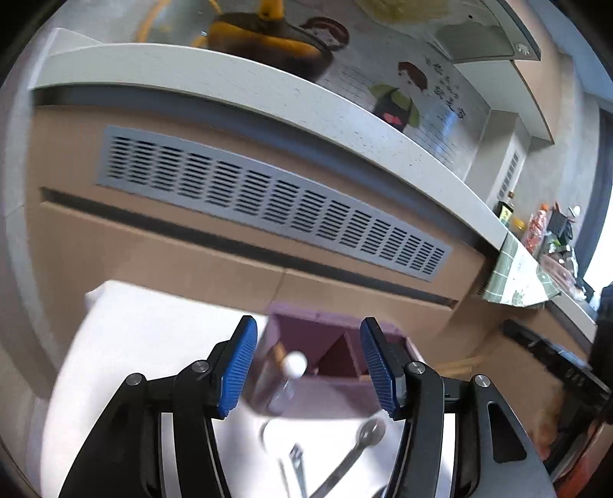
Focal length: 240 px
What is the Euclidean distance between point (215, 284) and point (283, 104) in meters? Roughly is fine. around 0.25 m
With point (427, 215) as zero, what's the depth of point (506, 313) in meters? Roughly is fine. around 0.29 m
Point (381, 300) closer than 0.2 m to the lens? Yes or no? no
distance camera point (283, 104)
Report lengths in meters. Roughly is fine. around 0.21 m
Is point (215, 284) less than 0.22 m from the camera? Yes or no? no
Is point (211, 327) or is point (384, 372) the farther one from the camera? point (211, 327)
Give the 3D distance separating point (506, 313) and point (427, 215). Report lengths in meters. Roughly is fine. around 0.68 m
